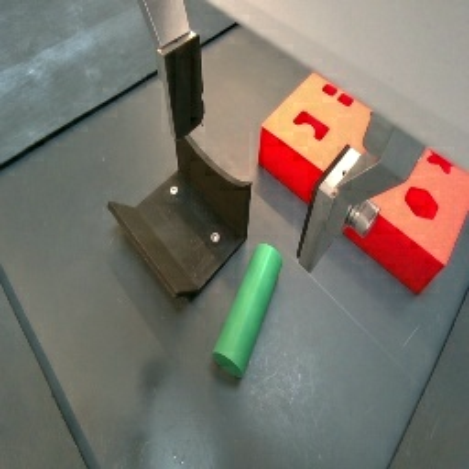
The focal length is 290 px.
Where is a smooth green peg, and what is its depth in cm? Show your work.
Location: (248, 308)
Edges: (232, 304), (264, 316)
Apparent size = √((264 - 232)² + (316 - 304)²) = 34 px
True size ≈ 3.3 cm
Distance from the camera = focal length × true size / apparent size = 290 × 3.3 / 34 = 28.1 cm
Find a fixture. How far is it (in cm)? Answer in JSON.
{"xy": [184, 220], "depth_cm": 34.4}
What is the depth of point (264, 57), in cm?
51.8
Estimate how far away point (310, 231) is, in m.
0.119
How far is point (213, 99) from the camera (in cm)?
46.0
